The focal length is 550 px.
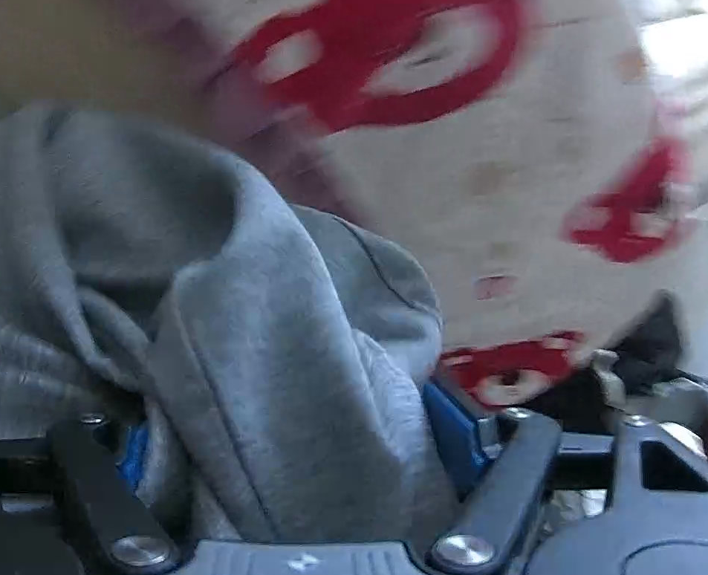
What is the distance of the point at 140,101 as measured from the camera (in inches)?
16.09

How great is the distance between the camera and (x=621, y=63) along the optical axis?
1.397 ft

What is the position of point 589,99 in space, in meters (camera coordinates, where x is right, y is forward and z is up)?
(0.213, 0.440, 0.163)

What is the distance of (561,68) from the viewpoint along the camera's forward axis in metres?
0.420

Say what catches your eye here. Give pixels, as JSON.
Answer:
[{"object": "grey sweatshirt-like garment", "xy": [56, 278]}]

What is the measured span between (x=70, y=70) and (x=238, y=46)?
14.5 centimetres

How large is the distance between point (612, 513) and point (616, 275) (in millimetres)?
565

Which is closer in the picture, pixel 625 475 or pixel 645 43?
pixel 625 475

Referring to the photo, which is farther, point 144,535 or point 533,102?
point 533,102

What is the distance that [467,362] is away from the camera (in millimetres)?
632

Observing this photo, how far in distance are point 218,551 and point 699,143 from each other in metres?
1.557

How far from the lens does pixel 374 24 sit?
0.381 m

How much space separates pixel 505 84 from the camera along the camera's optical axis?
1.386 feet

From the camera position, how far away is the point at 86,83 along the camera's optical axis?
394mm

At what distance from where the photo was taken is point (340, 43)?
0.388m

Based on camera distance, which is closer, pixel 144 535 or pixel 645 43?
pixel 144 535

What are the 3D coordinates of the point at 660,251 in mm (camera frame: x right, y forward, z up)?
(350, 557, 37)

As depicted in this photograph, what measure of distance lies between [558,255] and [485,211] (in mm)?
103
